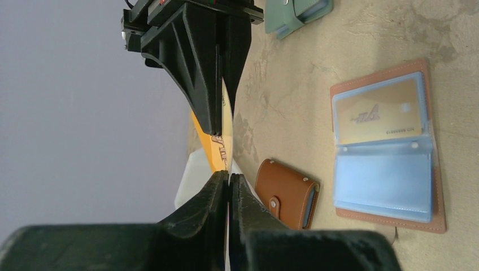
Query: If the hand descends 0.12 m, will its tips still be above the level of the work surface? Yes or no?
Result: yes
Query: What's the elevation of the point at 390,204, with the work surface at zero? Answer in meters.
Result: It's 0.016 m up.
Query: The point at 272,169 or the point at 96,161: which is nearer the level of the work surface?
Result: The point at 272,169 is lower.
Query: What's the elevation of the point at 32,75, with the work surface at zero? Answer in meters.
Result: It's 0.351 m up.
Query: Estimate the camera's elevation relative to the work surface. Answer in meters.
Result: It's 0.269 m up.
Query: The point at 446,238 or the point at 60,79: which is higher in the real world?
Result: It's the point at 60,79.
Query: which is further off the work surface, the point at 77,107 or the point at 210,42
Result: It's the point at 77,107.
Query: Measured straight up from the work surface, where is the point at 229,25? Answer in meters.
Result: It's 0.185 m up.
